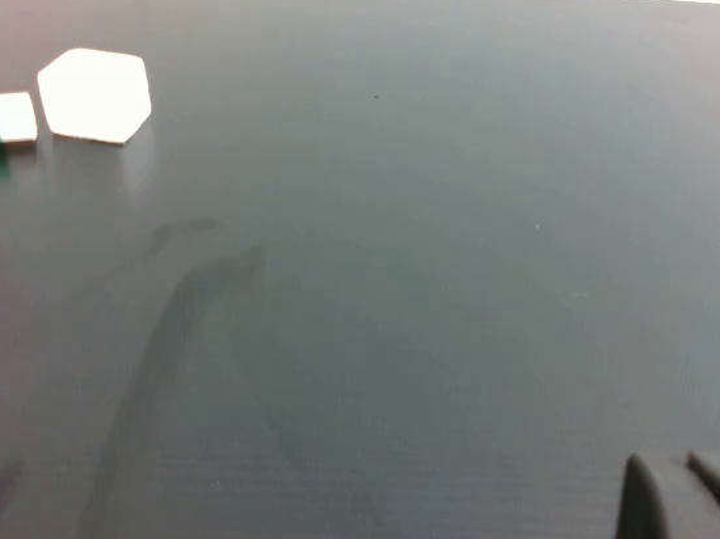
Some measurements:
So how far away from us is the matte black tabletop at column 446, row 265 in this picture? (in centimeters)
32.4 centimetres
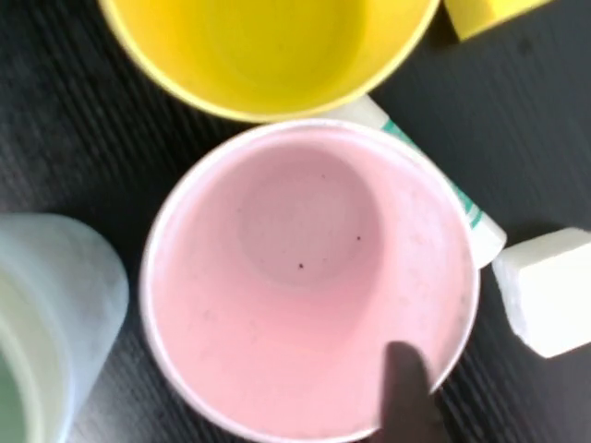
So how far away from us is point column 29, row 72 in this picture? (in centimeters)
22.4 centimetres
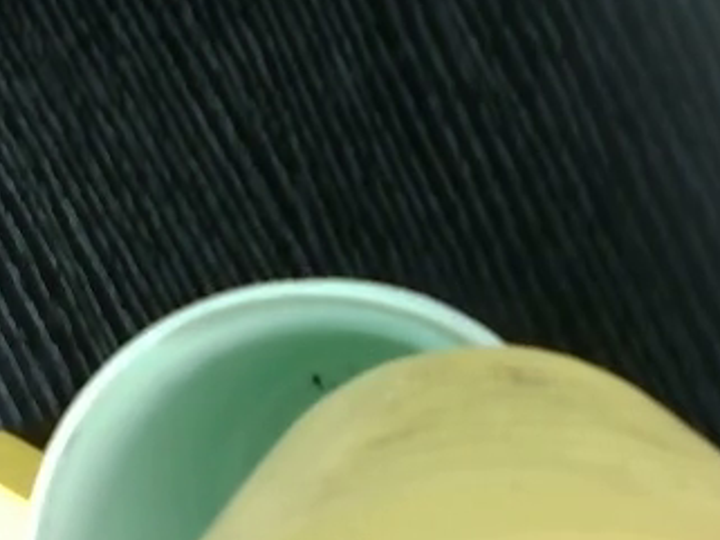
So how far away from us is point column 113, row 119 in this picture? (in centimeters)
24.4 centimetres
